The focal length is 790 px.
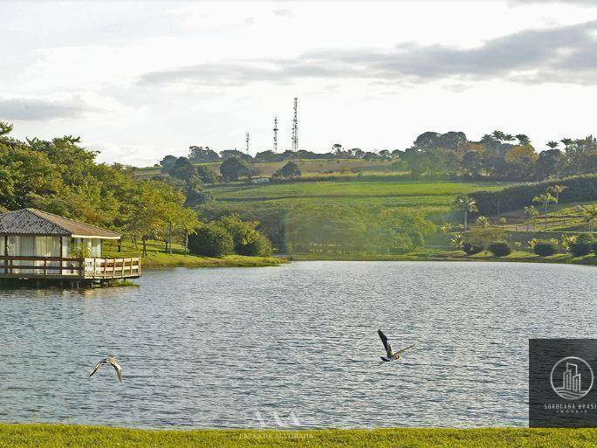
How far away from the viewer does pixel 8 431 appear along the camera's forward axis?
17099 millimetres

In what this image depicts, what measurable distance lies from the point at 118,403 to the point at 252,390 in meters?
4.63

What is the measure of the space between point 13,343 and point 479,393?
66.4 feet

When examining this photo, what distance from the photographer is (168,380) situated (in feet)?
89.3

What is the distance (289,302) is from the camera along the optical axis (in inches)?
2468

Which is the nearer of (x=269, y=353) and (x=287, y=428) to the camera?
(x=287, y=428)

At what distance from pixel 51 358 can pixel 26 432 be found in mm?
14672

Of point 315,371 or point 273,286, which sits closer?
point 315,371

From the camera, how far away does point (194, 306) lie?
2209 inches

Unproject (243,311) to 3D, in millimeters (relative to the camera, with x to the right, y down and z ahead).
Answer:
(-3759, 6012, 54318)

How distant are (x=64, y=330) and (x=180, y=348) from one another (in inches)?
317

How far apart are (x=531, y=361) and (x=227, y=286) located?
152 feet

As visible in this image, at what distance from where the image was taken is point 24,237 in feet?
203

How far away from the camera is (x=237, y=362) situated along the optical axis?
104 feet

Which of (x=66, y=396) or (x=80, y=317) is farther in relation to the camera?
(x=80, y=317)

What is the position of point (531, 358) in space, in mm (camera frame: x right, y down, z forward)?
(10283, 5924, 35135)

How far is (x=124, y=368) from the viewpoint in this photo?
2974 cm

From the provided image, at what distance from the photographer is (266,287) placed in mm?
78190

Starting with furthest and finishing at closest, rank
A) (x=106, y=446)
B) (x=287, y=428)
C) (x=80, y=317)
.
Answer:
1. (x=80, y=317)
2. (x=287, y=428)
3. (x=106, y=446)

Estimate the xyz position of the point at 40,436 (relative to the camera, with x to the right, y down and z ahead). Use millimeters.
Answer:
(-5549, 4565, 16842)

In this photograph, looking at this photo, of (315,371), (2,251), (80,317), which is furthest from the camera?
(2,251)

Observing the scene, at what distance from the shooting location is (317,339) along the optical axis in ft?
134

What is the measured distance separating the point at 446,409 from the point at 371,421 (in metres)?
3.22
